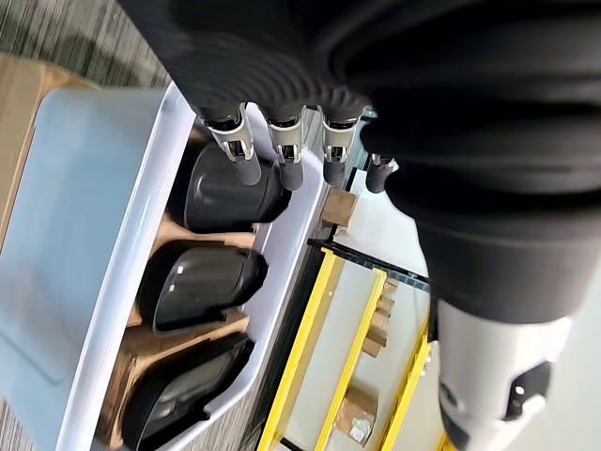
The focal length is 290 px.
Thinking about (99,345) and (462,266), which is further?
(99,345)

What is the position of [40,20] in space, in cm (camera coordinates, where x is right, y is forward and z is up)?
(-40.6, 44.0, 33.9)

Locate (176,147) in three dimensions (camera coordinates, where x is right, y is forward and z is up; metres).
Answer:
(-0.104, 0.235, 0.075)

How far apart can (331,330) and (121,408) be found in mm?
1464

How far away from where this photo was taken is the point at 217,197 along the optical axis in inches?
14.93

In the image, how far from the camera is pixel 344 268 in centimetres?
172.7

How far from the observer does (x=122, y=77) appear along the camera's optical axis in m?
0.577

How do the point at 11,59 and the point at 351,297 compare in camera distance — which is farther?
the point at 351,297

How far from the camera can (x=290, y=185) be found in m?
0.197

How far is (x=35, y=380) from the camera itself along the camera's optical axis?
0.322m

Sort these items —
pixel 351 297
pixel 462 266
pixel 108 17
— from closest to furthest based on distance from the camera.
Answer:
pixel 462 266
pixel 108 17
pixel 351 297

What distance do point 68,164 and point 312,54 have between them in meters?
0.368

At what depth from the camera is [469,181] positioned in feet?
0.173

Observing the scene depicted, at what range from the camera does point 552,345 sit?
0.060 m

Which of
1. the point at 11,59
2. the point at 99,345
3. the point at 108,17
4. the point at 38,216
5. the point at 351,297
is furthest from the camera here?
the point at 351,297

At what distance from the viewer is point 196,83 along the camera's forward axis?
0.087 meters

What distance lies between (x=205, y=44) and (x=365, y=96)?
0.041 meters

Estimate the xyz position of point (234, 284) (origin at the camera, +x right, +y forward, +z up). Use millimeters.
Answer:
(-119, 479, -68)

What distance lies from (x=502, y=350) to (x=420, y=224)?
0.031m

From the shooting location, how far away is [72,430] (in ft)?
0.839

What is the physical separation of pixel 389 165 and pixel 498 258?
99 mm

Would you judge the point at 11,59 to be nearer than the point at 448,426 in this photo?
No

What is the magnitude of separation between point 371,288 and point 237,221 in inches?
53.25
